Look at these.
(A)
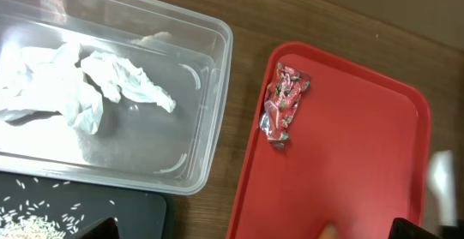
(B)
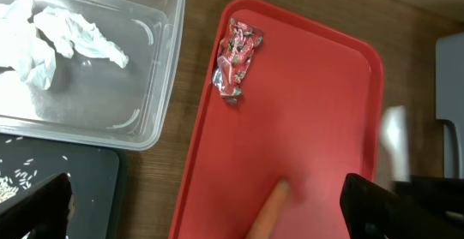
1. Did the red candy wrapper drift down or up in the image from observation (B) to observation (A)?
Down
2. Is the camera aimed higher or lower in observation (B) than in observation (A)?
Lower
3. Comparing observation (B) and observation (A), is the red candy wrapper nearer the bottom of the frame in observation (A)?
Yes
